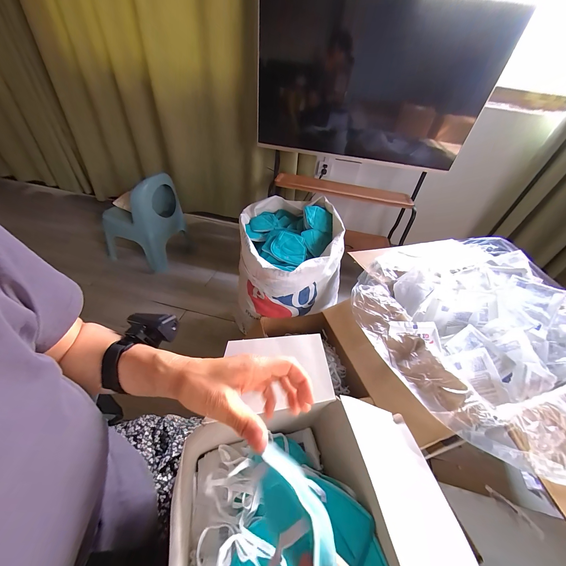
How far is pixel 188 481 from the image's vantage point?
0.344m

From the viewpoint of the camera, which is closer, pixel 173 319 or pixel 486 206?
pixel 173 319

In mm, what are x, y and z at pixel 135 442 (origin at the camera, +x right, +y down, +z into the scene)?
(-228, 247, 369)

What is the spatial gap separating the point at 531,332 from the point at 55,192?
2.852 m

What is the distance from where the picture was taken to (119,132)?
1563 millimetres

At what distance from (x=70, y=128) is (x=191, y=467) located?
2.166 meters

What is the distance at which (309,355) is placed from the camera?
375 millimetres

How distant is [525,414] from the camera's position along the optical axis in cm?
47.3

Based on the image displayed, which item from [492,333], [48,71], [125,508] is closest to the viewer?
[125,508]

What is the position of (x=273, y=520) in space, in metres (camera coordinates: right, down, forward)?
(-0.008, 0.214, 0.215)

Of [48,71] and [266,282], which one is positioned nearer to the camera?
[266,282]

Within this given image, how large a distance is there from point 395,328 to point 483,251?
25.27 inches

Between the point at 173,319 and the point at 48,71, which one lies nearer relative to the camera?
the point at 173,319

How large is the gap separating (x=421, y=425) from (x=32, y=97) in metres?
2.479

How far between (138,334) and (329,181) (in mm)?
1550

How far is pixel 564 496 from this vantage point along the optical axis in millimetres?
405

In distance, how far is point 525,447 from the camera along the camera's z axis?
0.435m

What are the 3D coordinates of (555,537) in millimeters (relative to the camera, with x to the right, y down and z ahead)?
(735, 686, 643)

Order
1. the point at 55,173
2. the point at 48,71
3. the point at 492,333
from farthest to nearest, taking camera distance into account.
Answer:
the point at 55,173, the point at 48,71, the point at 492,333

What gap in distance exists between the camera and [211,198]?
5.895ft

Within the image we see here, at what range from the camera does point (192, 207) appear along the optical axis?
183.2 centimetres

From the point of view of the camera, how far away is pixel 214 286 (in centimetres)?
138.2

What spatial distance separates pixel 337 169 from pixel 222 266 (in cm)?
100.4
